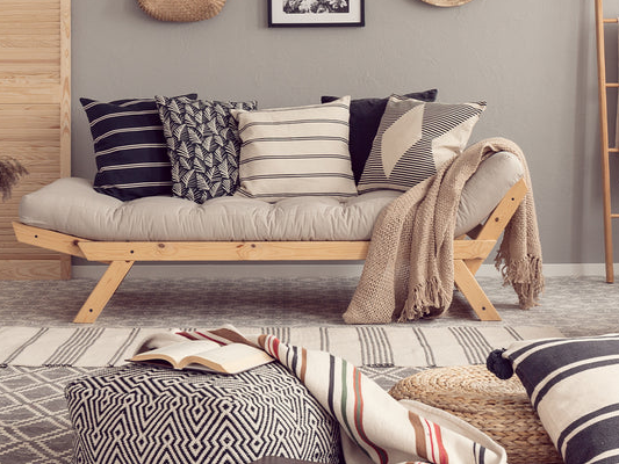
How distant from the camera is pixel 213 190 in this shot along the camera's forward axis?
4.41 meters

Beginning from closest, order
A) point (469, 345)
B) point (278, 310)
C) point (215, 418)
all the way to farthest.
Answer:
point (215, 418)
point (469, 345)
point (278, 310)

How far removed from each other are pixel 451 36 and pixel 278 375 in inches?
126

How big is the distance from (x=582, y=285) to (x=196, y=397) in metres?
3.17

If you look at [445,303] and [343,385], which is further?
[445,303]

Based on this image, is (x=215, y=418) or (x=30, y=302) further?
(x=30, y=302)

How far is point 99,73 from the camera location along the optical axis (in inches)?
202

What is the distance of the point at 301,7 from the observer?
5096mm

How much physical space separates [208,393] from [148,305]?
2411 mm

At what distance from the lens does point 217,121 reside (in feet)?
15.0

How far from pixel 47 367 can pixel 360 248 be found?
1.38 metres

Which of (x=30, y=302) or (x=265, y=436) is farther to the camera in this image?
(x=30, y=302)

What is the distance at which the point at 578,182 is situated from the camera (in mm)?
5184

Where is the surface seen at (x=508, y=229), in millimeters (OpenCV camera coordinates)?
(834, -12, 4312)

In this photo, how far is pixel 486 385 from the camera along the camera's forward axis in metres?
2.52

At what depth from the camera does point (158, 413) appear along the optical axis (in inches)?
84.9

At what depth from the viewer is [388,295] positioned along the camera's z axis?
405 centimetres

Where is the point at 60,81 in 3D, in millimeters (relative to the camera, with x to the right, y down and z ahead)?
(-1242, -751, 5108)

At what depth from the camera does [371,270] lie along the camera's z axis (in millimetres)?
4060

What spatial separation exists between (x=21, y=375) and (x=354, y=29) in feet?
8.80

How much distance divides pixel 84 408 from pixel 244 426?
0.39 meters

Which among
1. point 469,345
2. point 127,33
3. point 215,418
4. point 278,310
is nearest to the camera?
point 215,418

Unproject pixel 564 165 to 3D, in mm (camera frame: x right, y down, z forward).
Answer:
(1287, -336, 5172)
